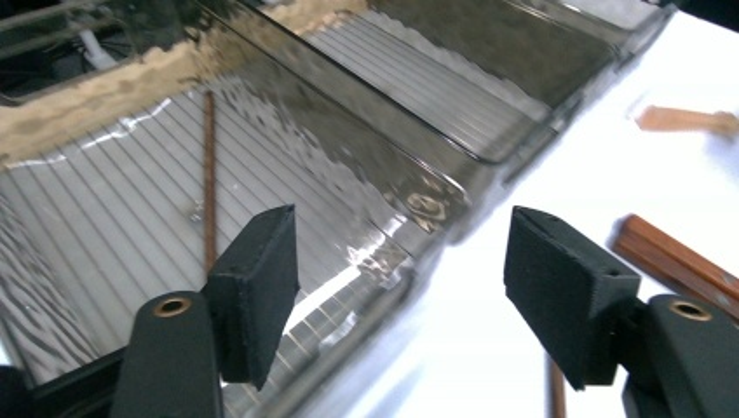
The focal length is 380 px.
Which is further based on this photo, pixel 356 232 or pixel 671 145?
pixel 671 145

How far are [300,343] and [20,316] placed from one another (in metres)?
0.113

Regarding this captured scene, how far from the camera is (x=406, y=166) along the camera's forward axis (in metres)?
0.180

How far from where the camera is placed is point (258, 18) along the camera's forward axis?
23.6cm

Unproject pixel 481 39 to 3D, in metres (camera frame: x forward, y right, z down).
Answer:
(0.320, 0.095, -0.145)

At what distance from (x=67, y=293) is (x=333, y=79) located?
0.607ft

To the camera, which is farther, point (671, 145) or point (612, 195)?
point (671, 145)

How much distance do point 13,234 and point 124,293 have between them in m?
0.062

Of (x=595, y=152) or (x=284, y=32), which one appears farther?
(x=595, y=152)

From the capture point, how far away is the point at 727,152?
1.010 feet

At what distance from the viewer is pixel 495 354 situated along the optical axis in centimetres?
20.0

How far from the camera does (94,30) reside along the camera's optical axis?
24.4cm

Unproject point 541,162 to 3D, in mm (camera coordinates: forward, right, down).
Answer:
(284, 129, -35)

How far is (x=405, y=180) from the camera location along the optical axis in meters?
0.189

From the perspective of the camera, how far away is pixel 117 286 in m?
0.205

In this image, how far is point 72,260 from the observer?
212mm

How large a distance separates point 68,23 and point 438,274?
10.78 inches
